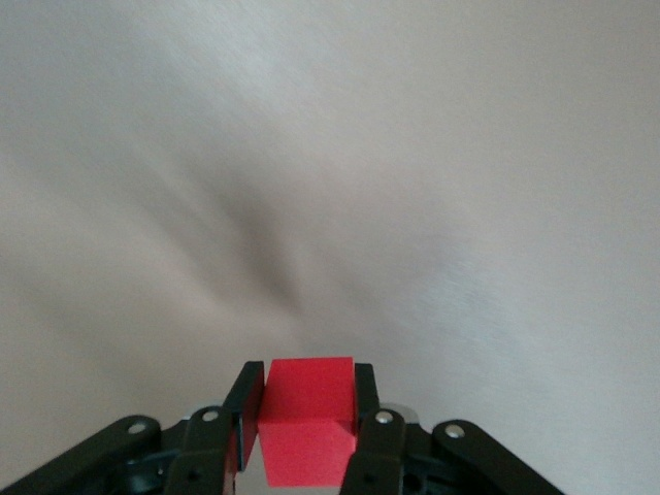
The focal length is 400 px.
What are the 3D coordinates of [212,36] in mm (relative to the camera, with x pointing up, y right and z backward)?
(101, -56, -186)

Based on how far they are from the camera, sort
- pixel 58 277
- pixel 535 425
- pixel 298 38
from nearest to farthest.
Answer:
pixel 298 38 < pixel 58 277 < pixel 535 425

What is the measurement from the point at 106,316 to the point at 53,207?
0.06 meters

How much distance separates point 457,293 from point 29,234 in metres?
0.23

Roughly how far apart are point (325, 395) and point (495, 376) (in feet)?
0.49

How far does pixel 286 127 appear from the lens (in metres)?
0.20

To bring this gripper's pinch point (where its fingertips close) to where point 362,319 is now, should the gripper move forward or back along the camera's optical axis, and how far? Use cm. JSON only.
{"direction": "forward", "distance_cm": 6.6}

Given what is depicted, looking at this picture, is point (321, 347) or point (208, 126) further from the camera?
point (321, 347)

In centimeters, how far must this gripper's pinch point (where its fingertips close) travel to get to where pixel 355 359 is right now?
7.7

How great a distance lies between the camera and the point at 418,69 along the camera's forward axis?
193 mm

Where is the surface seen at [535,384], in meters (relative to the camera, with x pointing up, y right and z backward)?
(-0.083, 0.127, -0.248)

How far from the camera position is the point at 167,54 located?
0.613 feet

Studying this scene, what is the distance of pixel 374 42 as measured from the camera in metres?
0.19

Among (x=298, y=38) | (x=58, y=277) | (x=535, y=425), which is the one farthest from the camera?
(x=535, y=425)

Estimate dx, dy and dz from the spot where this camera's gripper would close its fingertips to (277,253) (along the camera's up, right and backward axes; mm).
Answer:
(62, -19, -53)

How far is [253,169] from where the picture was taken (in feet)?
0.67

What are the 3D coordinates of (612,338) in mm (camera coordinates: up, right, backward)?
(-53, 170, -241)

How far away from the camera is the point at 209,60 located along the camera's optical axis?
18.8 cm

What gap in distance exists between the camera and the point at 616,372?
248mm

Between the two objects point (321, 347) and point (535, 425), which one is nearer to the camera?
point (321, 347)

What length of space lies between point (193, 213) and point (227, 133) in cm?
4.5

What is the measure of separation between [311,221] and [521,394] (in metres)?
0.17

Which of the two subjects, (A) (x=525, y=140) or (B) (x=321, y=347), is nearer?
(A) (x=525, y=140)

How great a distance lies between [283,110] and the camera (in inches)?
7.72

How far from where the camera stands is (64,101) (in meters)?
0.19

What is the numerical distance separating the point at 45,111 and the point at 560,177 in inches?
10.33

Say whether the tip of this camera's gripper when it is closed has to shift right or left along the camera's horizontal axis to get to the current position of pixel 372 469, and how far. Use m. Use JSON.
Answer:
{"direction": "right", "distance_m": 0.019}
